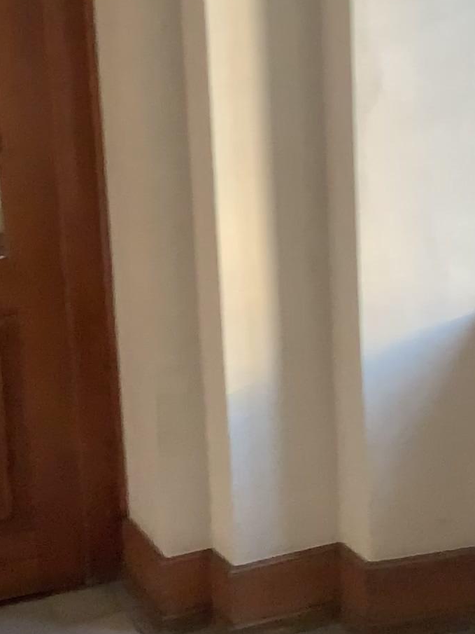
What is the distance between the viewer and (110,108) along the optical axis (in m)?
3.06

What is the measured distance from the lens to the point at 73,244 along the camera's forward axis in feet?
11.0

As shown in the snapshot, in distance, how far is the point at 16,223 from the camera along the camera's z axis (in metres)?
3.29

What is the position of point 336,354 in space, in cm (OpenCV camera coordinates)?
(27, 10, 307)

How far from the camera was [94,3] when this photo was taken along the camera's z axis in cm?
302

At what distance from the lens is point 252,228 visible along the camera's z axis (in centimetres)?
302

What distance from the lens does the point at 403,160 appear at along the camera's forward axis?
2956 millimetres

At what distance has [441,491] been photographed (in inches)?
125

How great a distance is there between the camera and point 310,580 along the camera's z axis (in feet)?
10.5

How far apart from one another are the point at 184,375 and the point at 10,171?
80cm

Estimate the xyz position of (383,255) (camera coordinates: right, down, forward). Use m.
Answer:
(0.39, -0.17, 2.99)

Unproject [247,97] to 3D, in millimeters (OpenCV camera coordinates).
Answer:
(26, -588, 2948)

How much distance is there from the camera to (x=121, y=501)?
138 inches
